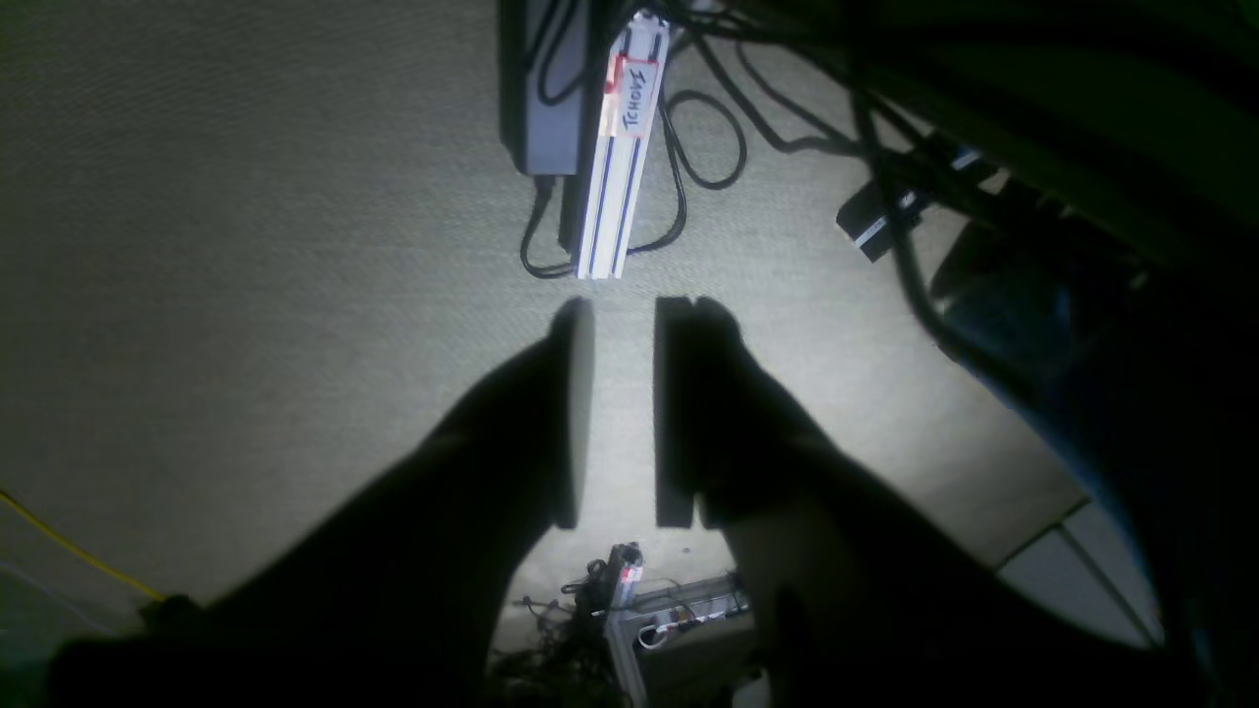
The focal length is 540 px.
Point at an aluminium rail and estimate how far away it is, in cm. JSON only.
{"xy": [623, 147], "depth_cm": 54.6}
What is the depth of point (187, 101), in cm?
48.8
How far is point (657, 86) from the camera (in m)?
0.51
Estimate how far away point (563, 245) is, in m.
0.65
